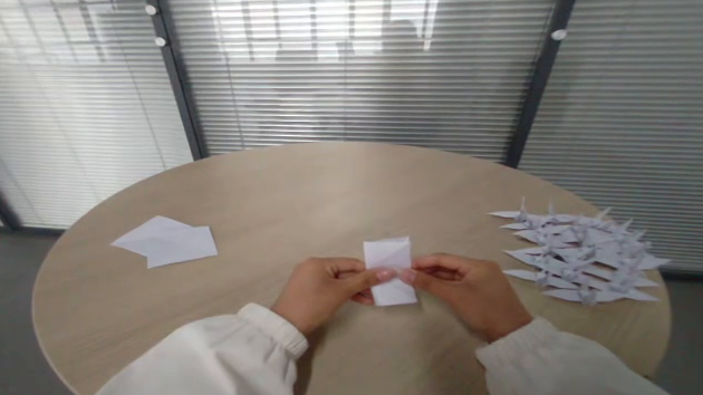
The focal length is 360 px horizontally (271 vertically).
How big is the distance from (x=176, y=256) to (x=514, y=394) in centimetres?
41.2

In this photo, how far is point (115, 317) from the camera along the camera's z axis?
364 mm

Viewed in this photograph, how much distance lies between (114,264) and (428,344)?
40.0 centimetres

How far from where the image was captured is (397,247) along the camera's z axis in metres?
0.339

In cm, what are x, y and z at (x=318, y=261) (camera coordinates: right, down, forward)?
(-3.2, 8.0, 33.6)

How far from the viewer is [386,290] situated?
1.143ft

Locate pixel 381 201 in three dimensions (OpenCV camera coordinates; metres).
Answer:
(0.051, 0.009, 0.636)

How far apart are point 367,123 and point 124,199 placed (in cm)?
151.6

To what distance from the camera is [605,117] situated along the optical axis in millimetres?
1103

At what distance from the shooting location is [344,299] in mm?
317

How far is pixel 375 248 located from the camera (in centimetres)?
33.7

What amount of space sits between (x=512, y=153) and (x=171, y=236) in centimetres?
108.5

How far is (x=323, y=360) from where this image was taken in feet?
1.077

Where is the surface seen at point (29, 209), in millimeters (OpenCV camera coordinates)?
(-1691, 84, 1766)

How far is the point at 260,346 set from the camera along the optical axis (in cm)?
26.4

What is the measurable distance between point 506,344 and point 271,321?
18.2cm

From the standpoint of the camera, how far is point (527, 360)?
0.274 metres
